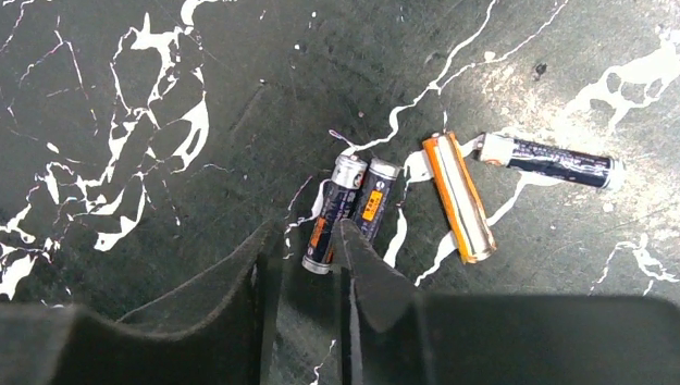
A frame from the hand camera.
1. How far do you reckon point (112, 7) is from point (474, 186) in centimeters? Roughly is fine. Answer in a sentence.
Point (112, 7) and point (474, 186) sit about 15 centimeters from each other.
2. How far does point (560, 233) lie from the point of view of this shot in centimeters? Roughly is fine. Answer in a sentence.
From the lens, point (560, 233) is about 16 centimeters away.
3. Am I right that point (474, 186) is closer to the camera than point (76, 277), or not?
yes
4. How far from the camera would you say point (23, 103) is in centimeters? Roughly is fine. Answer in a sentence.
Point (23, 103) appears at a camera distance of 19 centimeters.
5. Quick one: depth of point (668, 310) in centimeters? Roughly is fine. Answer in a sentence.
The distance between the lens and point (668, 310) is 4 centimeters.
